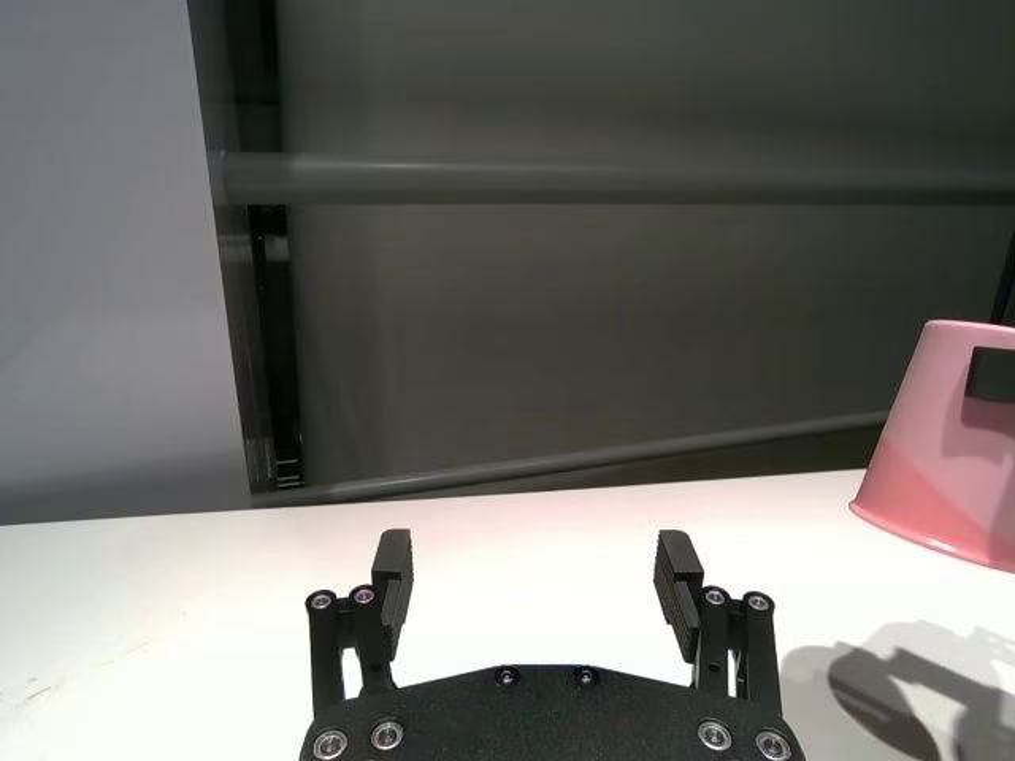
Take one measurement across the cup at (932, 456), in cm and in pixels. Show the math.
Real size ≈ 8.5 cm
Edge pixels: (932, 321), (932, 549)
Size in the image = 549 − 321 = 228 px
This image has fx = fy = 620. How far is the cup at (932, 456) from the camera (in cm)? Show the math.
Depth = focal length × real size / size in the image = 620 × 8.5 / 228 = 23.1 cm
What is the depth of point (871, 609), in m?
0.36
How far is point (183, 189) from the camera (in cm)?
42.4
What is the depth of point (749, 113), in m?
0.94
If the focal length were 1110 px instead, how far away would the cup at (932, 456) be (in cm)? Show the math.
Depth = focal length × real size / size in the image = 1110 × 8.5 / 228 = 41.4 cm
